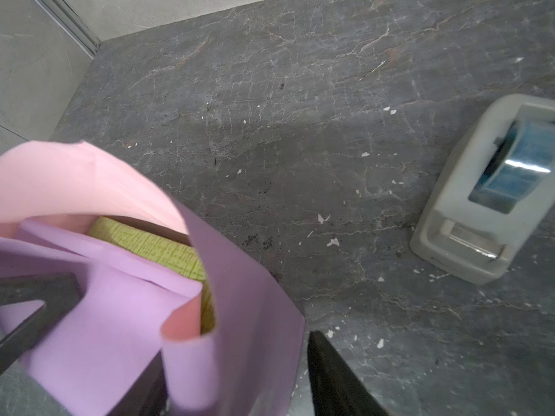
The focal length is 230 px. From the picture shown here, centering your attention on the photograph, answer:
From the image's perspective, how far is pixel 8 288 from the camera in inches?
3.75

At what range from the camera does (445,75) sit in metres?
0.253

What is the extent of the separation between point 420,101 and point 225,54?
0.931 feet

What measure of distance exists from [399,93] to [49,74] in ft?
2.383

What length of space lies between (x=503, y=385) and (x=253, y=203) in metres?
0.225

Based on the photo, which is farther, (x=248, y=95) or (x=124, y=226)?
(x=248, y=95)

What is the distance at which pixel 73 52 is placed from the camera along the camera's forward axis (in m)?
0.531

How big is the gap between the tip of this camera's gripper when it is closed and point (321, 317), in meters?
0.128

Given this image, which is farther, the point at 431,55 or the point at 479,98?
the point at 431,55

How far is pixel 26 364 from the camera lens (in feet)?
0.366

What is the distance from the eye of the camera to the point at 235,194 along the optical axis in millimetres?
271

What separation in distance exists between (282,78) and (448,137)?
19.7 centimetres

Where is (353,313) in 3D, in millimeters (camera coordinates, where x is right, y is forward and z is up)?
(61, 201, -82)

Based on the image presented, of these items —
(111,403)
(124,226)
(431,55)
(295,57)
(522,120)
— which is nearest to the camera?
(111,403)

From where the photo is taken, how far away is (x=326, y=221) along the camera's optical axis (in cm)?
23.3

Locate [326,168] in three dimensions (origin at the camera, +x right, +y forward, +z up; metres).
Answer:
(0.049, 0.252, 0.038)

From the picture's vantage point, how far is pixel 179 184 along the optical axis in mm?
299

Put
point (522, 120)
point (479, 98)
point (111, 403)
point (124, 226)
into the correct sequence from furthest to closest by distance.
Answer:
point (479, 98), point (522, 120), point (124, 226), point (111, 403)

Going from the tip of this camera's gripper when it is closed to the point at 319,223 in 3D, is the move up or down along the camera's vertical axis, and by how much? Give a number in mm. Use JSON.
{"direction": "up", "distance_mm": 37}

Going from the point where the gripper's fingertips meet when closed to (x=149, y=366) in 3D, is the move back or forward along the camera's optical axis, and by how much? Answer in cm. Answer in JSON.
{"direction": "back", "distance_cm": 2.4}

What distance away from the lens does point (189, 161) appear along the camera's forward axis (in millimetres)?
308

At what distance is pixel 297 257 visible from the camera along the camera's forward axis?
228 mm

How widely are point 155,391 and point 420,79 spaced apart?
317 mm

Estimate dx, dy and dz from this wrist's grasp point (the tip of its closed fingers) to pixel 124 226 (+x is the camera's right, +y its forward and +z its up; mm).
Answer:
(-77, 33, 40)

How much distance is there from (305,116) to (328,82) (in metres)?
0.050

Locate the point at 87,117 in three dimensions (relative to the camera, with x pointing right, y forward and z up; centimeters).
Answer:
(-38.2, 42.5, 17.1)

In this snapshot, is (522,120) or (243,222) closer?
(522,120)
